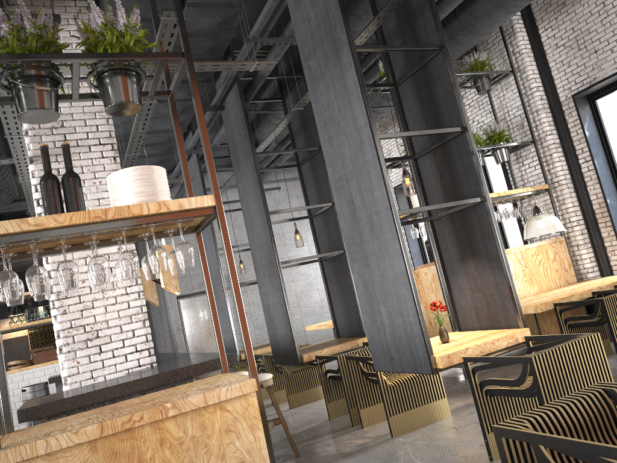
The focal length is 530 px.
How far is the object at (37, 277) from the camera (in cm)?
286.8
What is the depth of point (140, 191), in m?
3.05
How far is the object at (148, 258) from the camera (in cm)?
311.7
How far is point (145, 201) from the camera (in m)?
3.04
